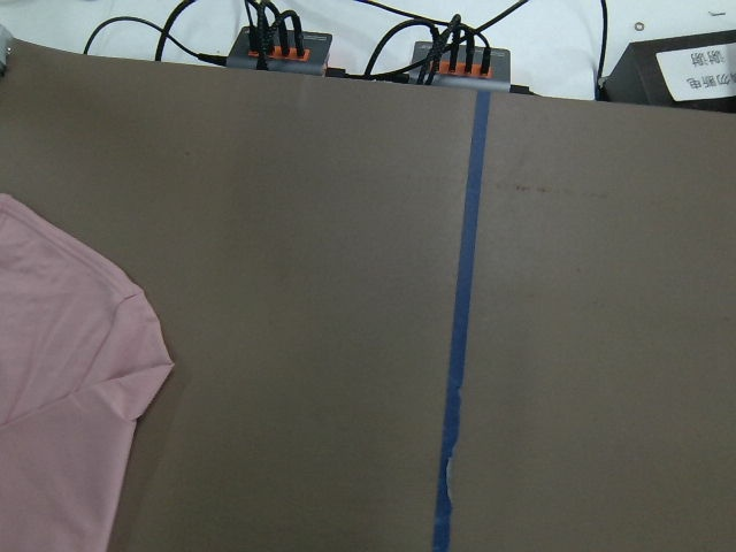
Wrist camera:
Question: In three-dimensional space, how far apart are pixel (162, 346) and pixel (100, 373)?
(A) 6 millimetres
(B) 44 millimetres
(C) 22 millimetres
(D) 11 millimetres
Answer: B

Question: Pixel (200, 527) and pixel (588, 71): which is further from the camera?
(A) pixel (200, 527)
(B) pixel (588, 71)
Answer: B

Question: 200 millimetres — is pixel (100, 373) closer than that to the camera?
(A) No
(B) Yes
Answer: A

